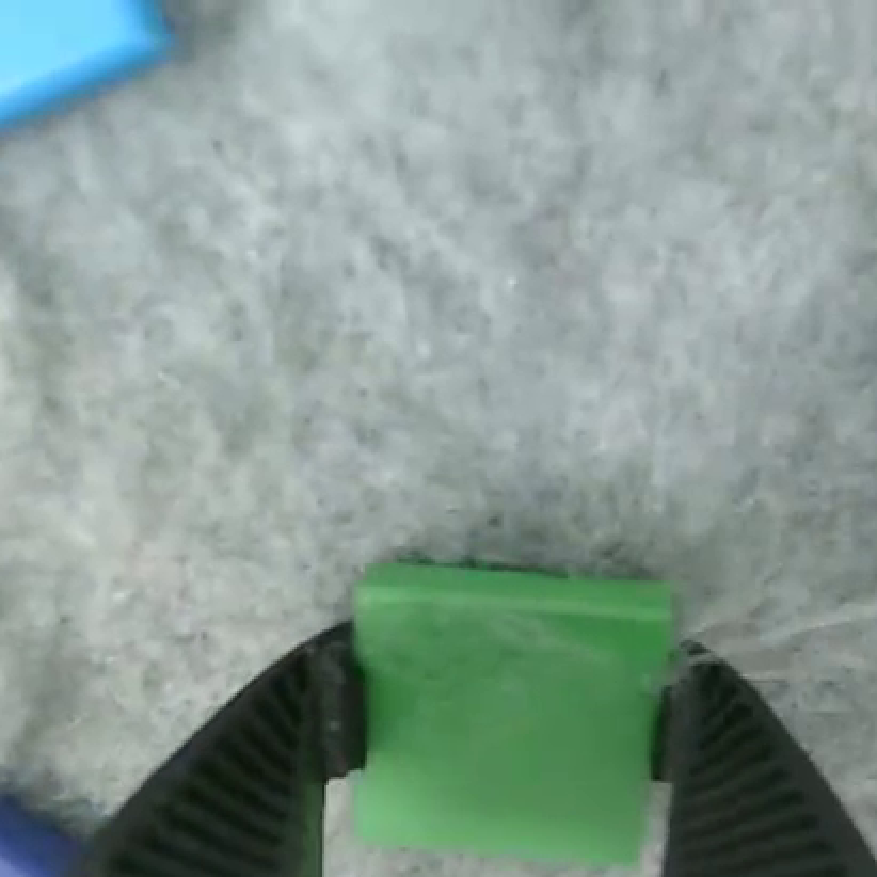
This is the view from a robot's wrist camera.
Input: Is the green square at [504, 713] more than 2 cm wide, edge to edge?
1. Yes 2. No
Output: 1
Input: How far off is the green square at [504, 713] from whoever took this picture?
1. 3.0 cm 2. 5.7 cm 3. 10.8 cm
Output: 3
